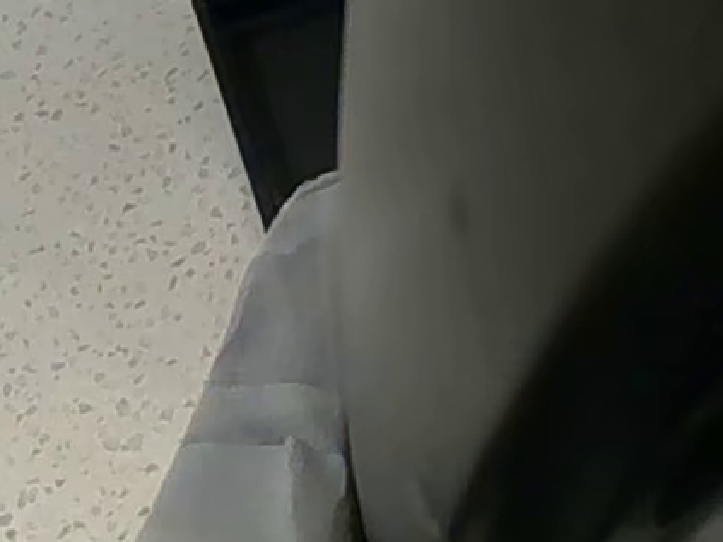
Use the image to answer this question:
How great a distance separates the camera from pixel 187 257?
1.005 feet

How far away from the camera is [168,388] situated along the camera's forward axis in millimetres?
286

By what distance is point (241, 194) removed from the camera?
0.314 metres

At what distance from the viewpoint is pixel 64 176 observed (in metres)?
0.326

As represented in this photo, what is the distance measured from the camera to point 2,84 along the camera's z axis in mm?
348
